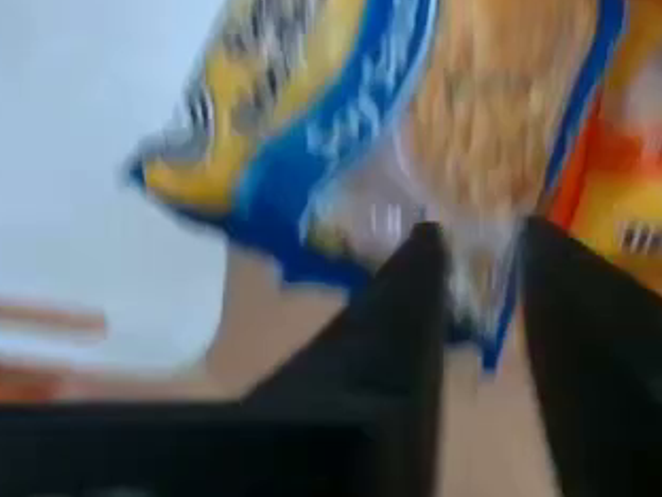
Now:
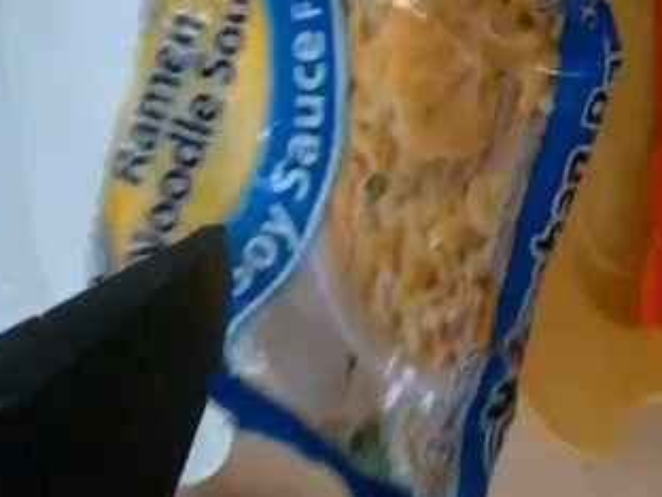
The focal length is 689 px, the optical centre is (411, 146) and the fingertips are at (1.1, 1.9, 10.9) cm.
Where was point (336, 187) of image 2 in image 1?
[419, 81]
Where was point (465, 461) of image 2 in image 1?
[505, 293]
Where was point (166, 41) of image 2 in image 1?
out of view
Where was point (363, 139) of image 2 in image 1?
[447, 48]
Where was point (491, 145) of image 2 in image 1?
[548, 68]
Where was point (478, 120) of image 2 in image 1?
[540, 48]
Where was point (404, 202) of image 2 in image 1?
[475, 99]
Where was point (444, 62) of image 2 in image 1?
out of view
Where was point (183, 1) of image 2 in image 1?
out of view
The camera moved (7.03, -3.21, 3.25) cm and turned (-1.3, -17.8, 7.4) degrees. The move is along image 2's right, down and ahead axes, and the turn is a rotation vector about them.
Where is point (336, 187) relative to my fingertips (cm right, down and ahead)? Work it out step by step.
Same point in image 1: (419, 81)
Lens distortion: small
Without the rotation = (419, 81) rotated by (1.3, 17.8, -7.4) degrees = (630, 46)
Disparity in x = 630 − 336 = 294 px
Pixels from centre = 630 − 411 = 219 px
Depth = (focal length × move right − pixels from centre × move ahead) ÷ disparity = (689 × 7.03 − 219 × 3.25) ÷ 294 = (4843.67 − 711.75) ÷ 294 = 4131.92 ÷ 294 = 14.1 cm
Right of the camera = (x − centre x) × depth ÷ focal length = (336 − 411) × 14.1 ÷ 689 = -1.5 cm
Down from the camera = (y − centre y) × depth ÷ focal length = (187 − 146) × 14.1 ÷ 689 = 0.8 cm
Offset = (right, down, depth) − fingertips = (-1.5, 0.8, 14.1) − (1.1, 1.9, 10.9) = (-2.6, -1.1, 3.2) cm
Between the fingers? no
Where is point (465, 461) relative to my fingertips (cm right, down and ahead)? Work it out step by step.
Same point in image 1: (505, 293)
Lens distortion: small
Without the rotation = (505, 293) rotated by (1.3, 17.8, -7.4) degrees = (759, 261)
Disparity in x = 759 − 465 = 294 px
Pixels from centre = 759 − 411 = 348 px
Depth = (focal length × move right − pixels from centre × move ahead) ÷ disparity = (689 × 7.03 − 348 × 3.25) ÷ 294 = (4843.67 − 1131) ÷ 294 = 3712.67 ÷ 294 = 12.6 cm
Right of the camera = (x − centre x) × depth ÷ focal length = (465 − 411) × 12.6 ÷ 689 = 1.0 cm
Down from the camera = (y − centre y) × depth ÷ focal length = (461 − 146) × 12.6 ÷ 689 = 5.8 cm
Offset = (right, down, depth) − fingertips = (1.0, 5.8, 12.6) − (1.1, 1.9, 10.9) = (-0.1, 3.9, 1.7) cm
Between the fingers? no
